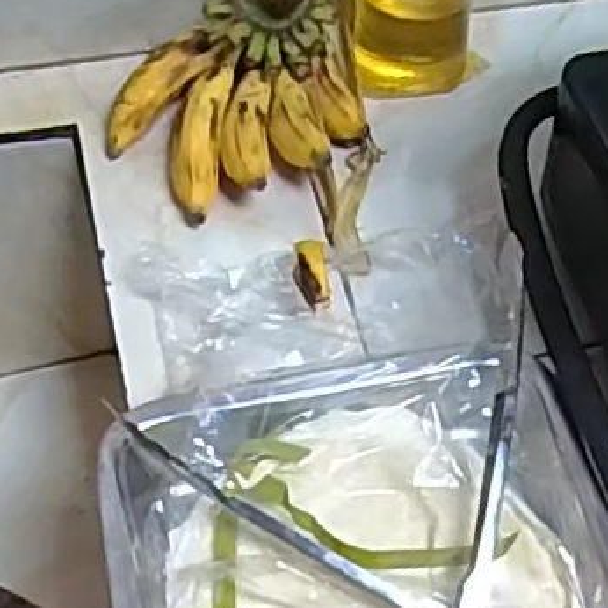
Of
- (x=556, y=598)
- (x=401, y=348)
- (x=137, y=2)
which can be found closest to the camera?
(x=556, y=598)

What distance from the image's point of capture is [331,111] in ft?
2.199

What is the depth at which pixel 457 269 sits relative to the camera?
616mm

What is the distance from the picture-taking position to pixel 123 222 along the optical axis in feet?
2.137

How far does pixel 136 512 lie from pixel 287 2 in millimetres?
322

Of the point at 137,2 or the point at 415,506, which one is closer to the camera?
the point at 415,506

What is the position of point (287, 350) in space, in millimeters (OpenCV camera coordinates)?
(-9, 27, 600)

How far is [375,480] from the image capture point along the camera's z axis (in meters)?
0.534

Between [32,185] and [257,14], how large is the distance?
0.679 feet

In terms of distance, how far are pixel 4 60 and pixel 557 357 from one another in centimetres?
41.8

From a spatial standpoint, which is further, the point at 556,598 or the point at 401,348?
the point at 401,348

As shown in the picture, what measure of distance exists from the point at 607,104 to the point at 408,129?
21.3 centimetres

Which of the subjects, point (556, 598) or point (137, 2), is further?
point (137, 2)

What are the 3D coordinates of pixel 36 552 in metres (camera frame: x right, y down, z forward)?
(-0.215, 0.200, 0.837)

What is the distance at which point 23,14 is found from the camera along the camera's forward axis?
2.266 ft

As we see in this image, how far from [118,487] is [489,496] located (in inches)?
7.14

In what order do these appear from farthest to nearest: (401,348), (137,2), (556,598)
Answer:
1. (137,2)
2. (401,348)
3. (556,598)

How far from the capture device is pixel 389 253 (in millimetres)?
633

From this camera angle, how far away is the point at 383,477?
1.752 feet

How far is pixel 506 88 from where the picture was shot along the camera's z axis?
2.449ft

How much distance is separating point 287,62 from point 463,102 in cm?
14.1

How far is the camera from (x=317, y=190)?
66.9 cm

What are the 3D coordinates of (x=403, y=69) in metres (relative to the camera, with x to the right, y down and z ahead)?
(0.067, -0.158, 0.706)
